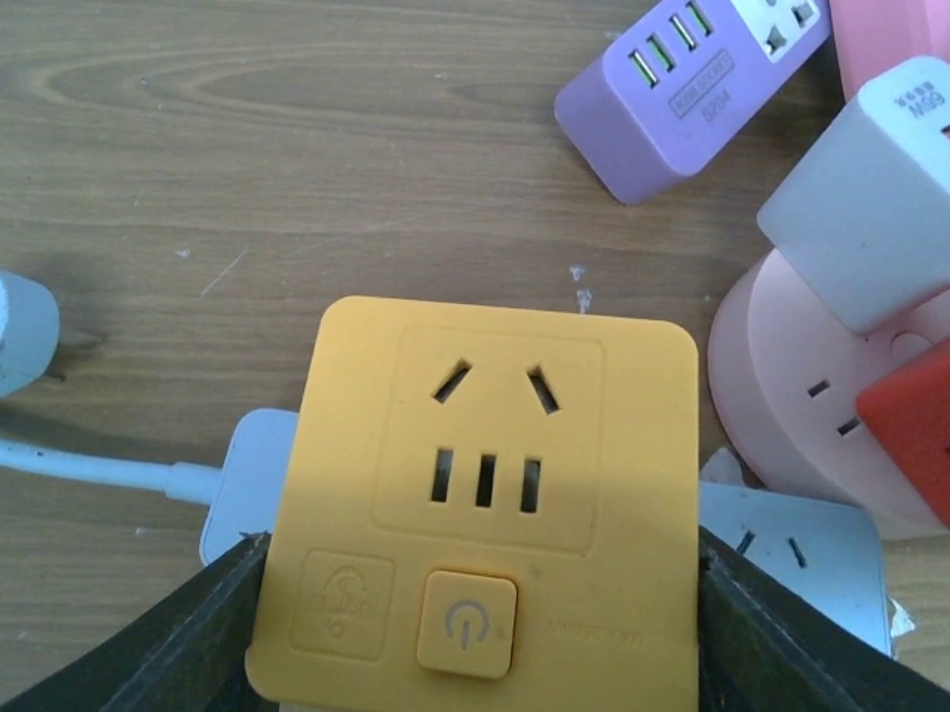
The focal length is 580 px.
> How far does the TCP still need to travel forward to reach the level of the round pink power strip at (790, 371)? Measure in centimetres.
7.6
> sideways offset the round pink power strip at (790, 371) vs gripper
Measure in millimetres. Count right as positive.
89
